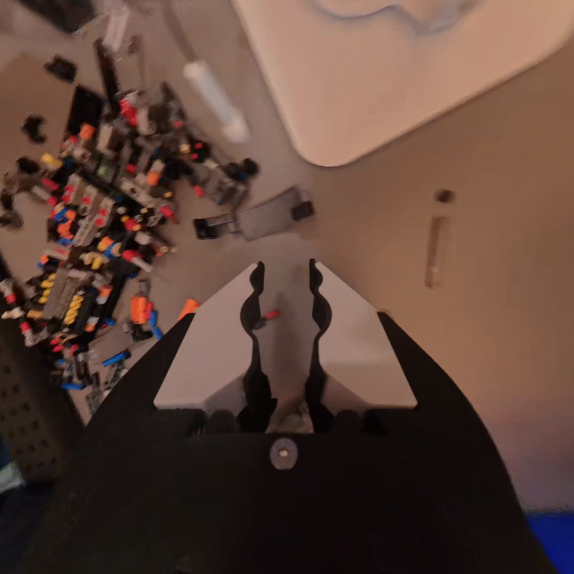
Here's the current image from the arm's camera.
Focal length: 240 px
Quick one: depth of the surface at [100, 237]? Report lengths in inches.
7.6 in from the camera.
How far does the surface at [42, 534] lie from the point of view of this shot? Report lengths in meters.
The surface at [42, 534] sits about 0.042 m away.
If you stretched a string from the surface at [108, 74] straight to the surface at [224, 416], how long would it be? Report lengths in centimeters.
Roughly 27.9 cm.
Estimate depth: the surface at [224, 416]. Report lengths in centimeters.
The surface at [224, 416] sits about 5.9 cm away.
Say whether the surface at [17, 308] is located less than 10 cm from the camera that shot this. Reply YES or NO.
NO
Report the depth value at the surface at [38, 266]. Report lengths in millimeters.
It's 245 mm away.
